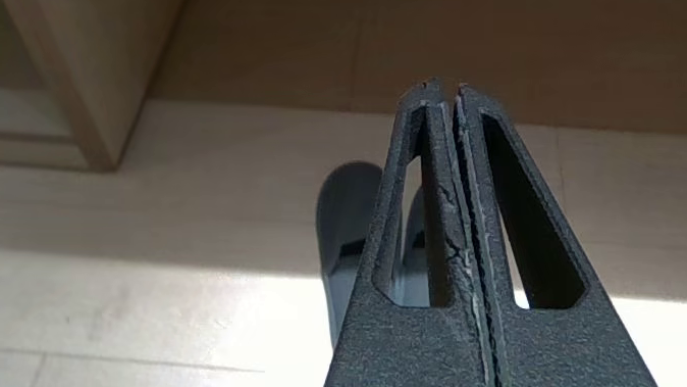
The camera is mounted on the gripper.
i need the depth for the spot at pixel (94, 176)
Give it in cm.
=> 92.6 centimetres.
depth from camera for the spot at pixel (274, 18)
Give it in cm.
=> 107.6 centimetres.
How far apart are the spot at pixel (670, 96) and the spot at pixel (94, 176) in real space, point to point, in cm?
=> 84.4 centimetres.
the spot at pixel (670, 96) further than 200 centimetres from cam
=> No.
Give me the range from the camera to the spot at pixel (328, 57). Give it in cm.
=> 102.4 centimetres.
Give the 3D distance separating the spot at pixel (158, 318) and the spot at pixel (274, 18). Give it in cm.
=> 51.5 centimetres.
